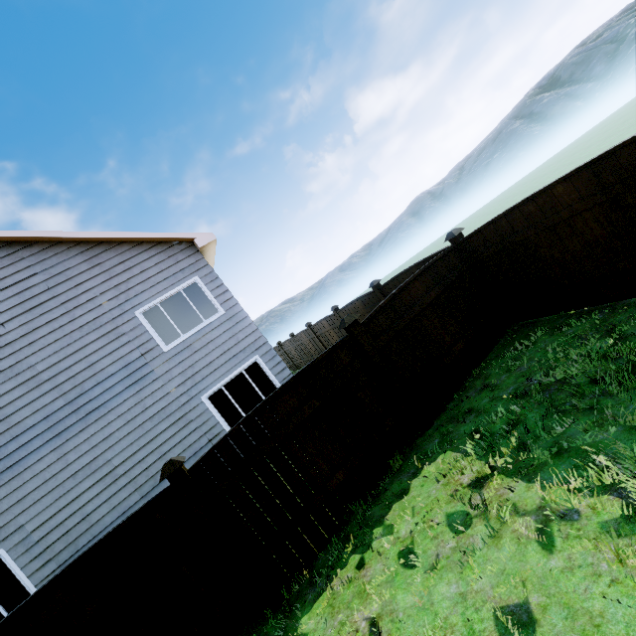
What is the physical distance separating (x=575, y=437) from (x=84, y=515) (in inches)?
390

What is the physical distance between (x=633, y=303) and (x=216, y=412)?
29.8 feet

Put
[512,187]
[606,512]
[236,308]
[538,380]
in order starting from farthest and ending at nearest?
[512,187]
[236,308]
[538,380]
[606,512]

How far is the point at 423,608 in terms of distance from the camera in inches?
110

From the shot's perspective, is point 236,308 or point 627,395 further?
point 236,308

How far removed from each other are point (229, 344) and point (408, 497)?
6829mm

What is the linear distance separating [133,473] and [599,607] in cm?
911

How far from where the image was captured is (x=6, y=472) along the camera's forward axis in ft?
23.9

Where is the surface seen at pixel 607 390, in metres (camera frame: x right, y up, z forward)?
(3.21, -0.80, 3.53)

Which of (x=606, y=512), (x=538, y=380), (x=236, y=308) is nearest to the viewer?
(x=606, y=512)

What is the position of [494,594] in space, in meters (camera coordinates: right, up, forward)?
(1.41, -2.21, 2.54)

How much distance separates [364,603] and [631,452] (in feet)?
9.45

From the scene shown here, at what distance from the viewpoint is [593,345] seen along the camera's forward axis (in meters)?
4.32

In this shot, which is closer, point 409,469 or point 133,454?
point 409,469

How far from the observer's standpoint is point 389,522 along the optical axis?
3953mm

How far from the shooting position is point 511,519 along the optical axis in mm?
2982

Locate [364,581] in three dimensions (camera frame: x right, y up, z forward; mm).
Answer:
(500, -2852, 3438)

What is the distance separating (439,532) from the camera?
3.36m

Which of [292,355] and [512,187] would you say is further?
[512,187]

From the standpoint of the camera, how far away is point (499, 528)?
2.98 metres

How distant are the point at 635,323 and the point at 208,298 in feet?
30.6

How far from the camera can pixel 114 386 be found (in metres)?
8.34

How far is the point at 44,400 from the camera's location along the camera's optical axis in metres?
7.79
